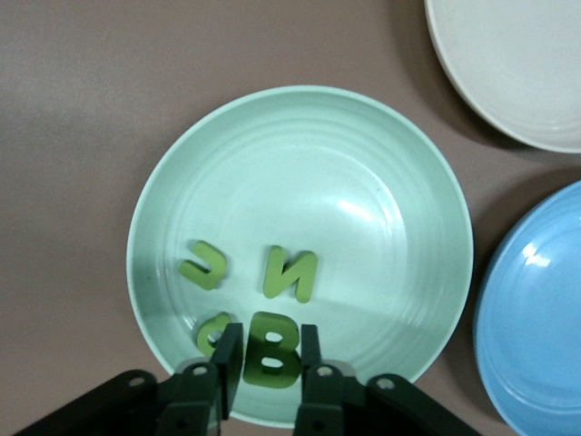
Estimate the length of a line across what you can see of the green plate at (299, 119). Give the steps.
Physical size ≈ 19.4 cm
Opposite edges: (130, 223), (472, 241)
Size in pixels = √((472 - 130)² + (241 - 223)²) = 342 px
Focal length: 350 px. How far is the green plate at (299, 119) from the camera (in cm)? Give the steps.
Distance from the camera = focal length × physical size / size in pixels = 350 × 19.4 / 342 = 19.9 cm
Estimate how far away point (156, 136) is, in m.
0.21
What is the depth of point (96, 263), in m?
0.21
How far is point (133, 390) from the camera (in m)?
0.10
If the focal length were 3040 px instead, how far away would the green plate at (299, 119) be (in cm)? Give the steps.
Distance from the camera = focal length × physical size / size in pixels = 3040 × 19.4 / 342 = 172.4 cm
